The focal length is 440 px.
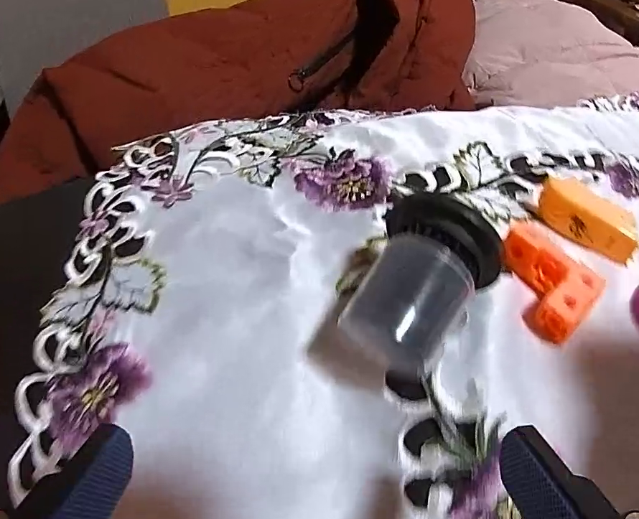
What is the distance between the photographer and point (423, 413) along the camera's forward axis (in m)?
0.172

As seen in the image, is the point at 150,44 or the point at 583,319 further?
the point at 150,44

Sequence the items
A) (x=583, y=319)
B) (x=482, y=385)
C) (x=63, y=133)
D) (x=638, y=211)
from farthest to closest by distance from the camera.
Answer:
1. (x=63, y=133)
2. (x=638, y=211)
3. (x=583, y=319)
4. (x=482, y=385)

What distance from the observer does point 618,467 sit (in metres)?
0.144

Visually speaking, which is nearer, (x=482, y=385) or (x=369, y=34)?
(x=482, y=385)

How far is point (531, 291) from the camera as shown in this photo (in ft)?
0.707

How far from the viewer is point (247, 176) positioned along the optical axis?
0.303 metres

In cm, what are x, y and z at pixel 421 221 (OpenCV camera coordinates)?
(4.3, -1.7, 18.4)

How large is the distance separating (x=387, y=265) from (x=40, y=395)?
18.3cm

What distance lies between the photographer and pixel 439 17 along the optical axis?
20.25 inches

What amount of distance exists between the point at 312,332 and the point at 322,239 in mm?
63

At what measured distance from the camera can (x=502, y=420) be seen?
16.6 centimetres

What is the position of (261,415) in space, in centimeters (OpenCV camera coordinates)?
(-2.5, 6.6, 17.8)

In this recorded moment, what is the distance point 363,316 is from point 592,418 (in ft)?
0.386

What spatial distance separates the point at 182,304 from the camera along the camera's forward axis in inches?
8.73

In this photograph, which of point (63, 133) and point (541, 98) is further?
point (63, 133)

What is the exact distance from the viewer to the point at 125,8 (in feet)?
2.161

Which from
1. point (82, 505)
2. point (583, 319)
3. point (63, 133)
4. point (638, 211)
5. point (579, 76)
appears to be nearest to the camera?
point (82, 505)

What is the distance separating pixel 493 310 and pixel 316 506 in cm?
12.6

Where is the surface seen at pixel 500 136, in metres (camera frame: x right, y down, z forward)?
(0.147, -0.103, 0.330)

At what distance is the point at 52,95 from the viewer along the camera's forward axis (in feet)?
1.899

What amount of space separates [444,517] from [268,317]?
0.123m

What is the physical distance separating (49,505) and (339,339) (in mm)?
154
